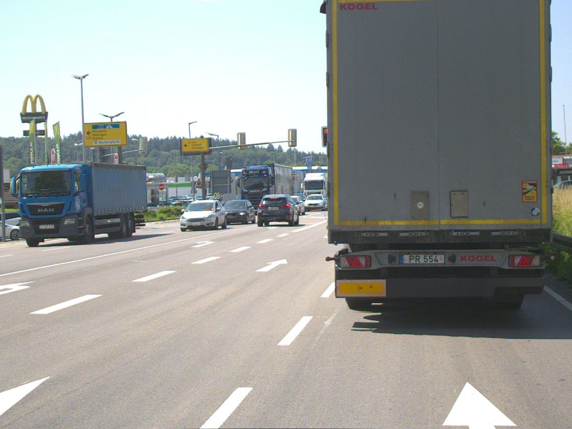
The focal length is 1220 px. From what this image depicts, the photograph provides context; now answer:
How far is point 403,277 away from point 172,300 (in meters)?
4.90

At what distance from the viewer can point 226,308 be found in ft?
56.4

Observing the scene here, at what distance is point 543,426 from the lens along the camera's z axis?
825cm

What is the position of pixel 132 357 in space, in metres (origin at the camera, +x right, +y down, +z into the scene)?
(-1.50, 1.39, 11.90)

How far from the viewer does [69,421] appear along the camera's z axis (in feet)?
27.2

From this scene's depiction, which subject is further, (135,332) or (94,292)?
(94,292)

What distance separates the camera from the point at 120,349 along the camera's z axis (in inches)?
496

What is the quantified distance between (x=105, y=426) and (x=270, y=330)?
6100 mm

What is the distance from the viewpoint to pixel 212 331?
14.3 metres

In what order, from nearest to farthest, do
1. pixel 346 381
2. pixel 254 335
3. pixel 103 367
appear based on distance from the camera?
1. pixel 346 381
2. pixel 103 367
3. pixel 254 335

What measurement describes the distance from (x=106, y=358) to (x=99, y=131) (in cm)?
5975

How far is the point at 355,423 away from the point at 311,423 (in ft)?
1.01

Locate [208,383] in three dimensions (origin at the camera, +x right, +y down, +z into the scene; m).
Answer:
(-0.65, 1.40, 10.23)

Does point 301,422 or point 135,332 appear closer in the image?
point 301,422

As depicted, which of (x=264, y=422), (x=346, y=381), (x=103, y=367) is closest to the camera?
(x=264, y=422)

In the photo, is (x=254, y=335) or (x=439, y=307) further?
(x=439, y=307)

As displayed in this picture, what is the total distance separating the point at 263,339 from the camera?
43.9 feet

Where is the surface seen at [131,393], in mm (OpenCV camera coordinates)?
(-1215, 1399, 9608)

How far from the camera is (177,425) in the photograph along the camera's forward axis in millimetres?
8243

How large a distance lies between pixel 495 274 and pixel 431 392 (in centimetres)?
479

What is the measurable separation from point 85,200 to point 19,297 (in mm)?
27366

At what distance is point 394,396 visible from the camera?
30.8 ft

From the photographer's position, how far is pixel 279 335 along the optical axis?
546 inches
